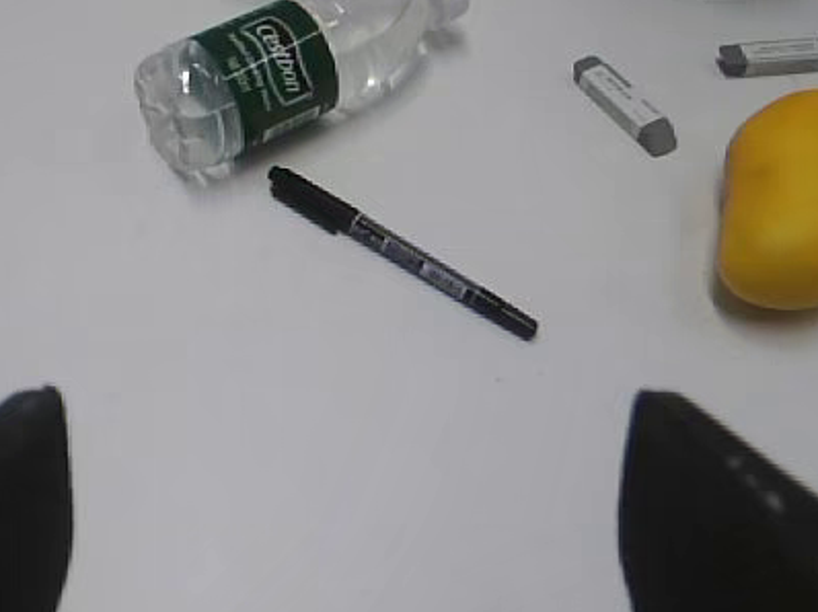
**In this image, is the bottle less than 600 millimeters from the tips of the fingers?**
Yes.

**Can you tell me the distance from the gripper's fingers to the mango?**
350 millimeters.

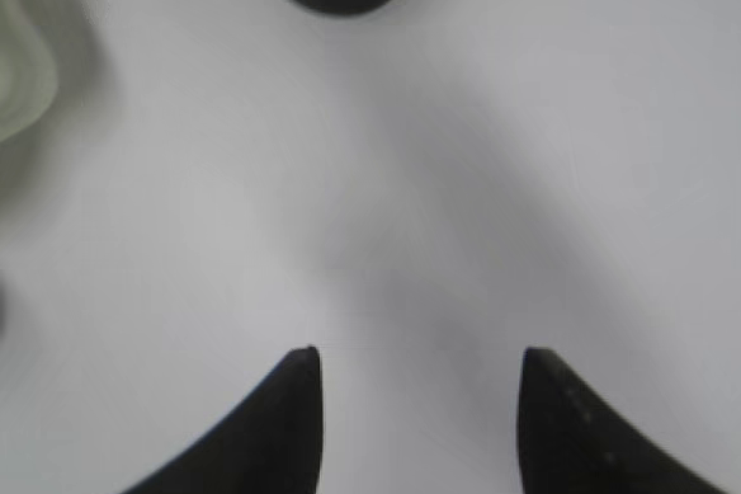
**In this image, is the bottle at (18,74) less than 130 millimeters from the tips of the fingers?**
No.

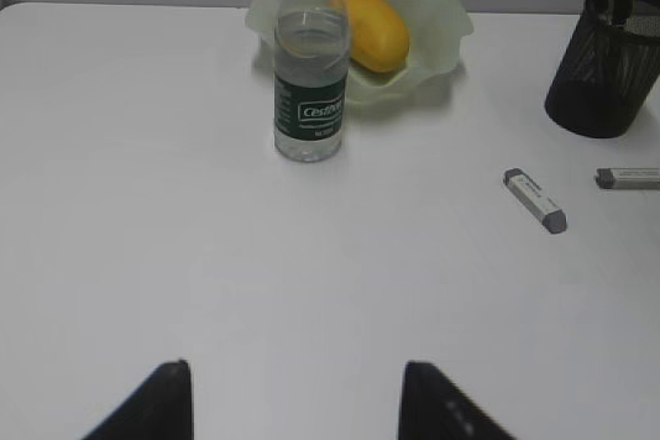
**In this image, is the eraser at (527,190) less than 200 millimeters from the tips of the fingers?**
No.

